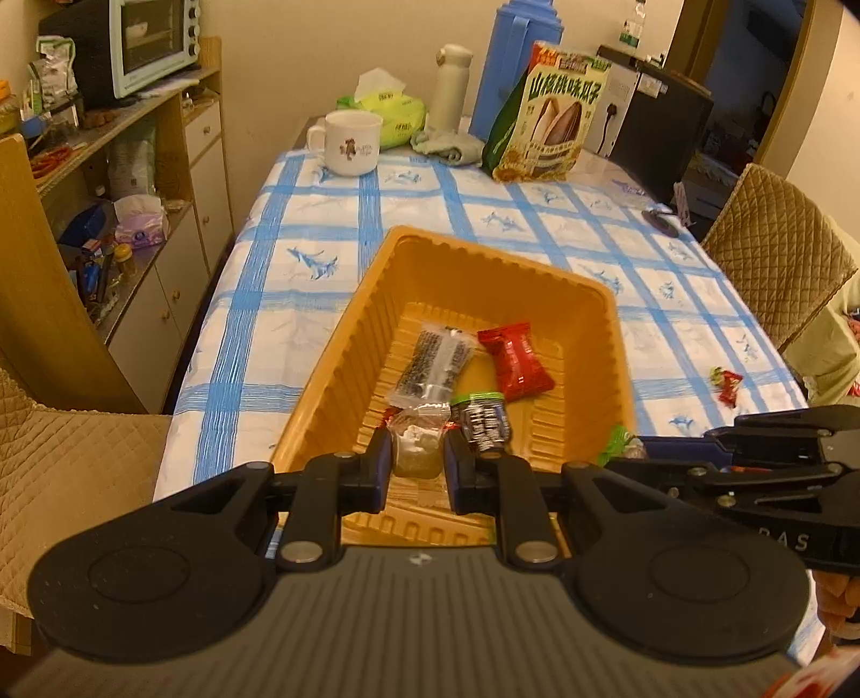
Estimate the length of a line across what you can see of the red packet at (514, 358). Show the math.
True span ≈ 6.4 cm
Edge pixels: (501, 326), (531, 397)
Span in pixels = sqrt((531 - 501)^2 + (397 - 326)^2) = 77 px
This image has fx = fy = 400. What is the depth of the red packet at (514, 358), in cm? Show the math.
Distance from the camera = focal length * true span / span in pixels = 400 * 6.4 / 77 = 33.2 cm
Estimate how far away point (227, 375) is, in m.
0.29
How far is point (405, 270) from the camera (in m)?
0.35
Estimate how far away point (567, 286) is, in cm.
34.5
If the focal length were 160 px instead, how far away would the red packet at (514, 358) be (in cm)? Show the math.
Distance from the camera = focal length * true span / span in pixels = 160 * 6.4 / 77 = 13.3 cm
